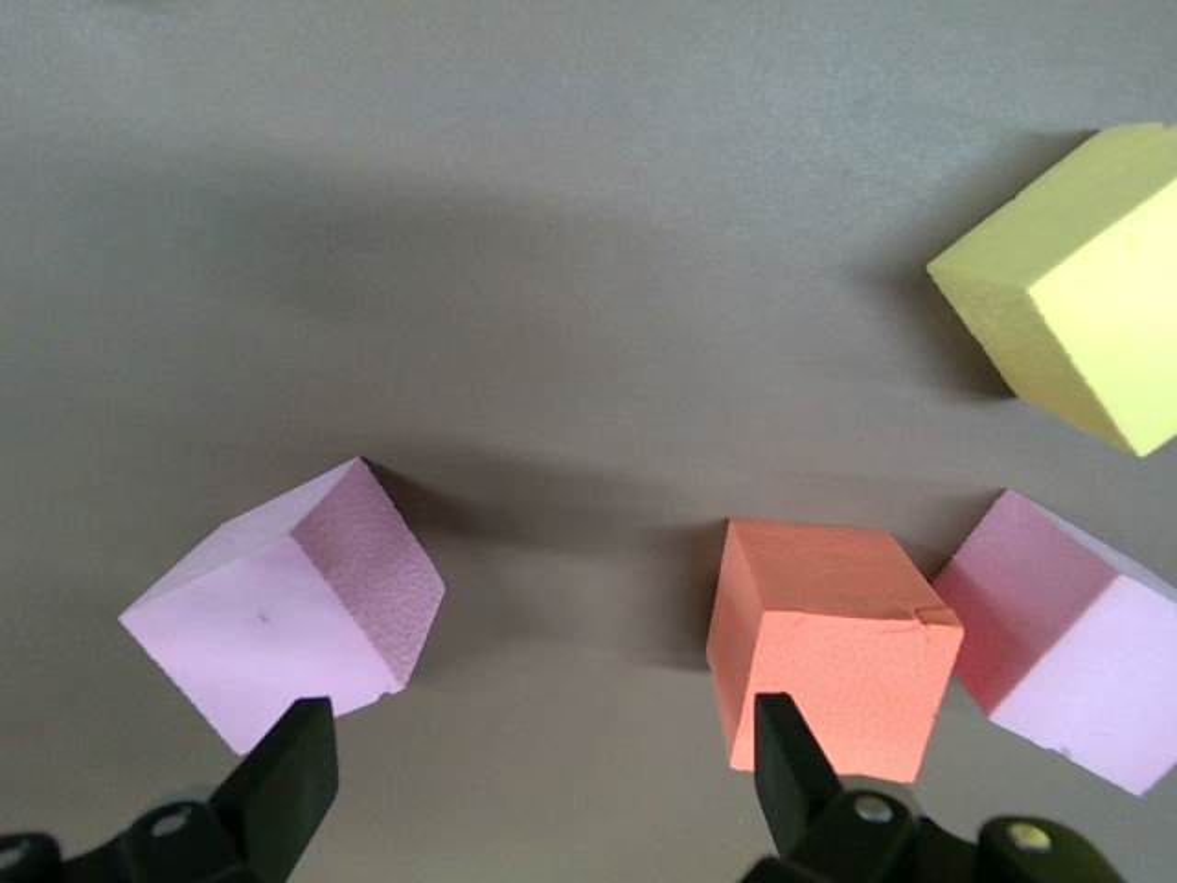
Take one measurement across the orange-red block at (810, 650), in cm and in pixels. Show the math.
Physical size ≈ 8.4 cm
Edge pixels: (707, 642), (954, 662)
Size in the image = √((954 − 707)² + (662 − 642)²) = 248 px
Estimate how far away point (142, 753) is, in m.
0.301
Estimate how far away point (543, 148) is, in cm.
21.6
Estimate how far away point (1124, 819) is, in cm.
30.6
